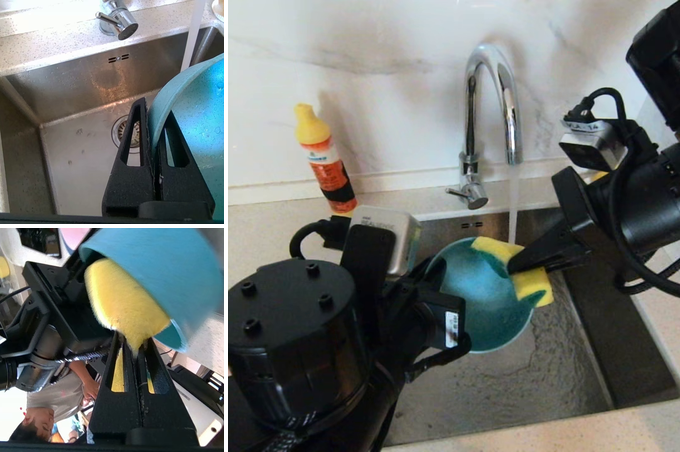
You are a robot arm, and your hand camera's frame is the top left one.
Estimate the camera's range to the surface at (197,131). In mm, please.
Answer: That's 149 millimeters.
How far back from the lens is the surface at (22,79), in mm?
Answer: Its depth is about 429 millimeters.
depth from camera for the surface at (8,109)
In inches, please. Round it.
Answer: Approximately 16 inches.
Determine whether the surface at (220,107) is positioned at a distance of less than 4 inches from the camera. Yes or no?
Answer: no
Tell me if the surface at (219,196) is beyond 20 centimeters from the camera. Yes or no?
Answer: no
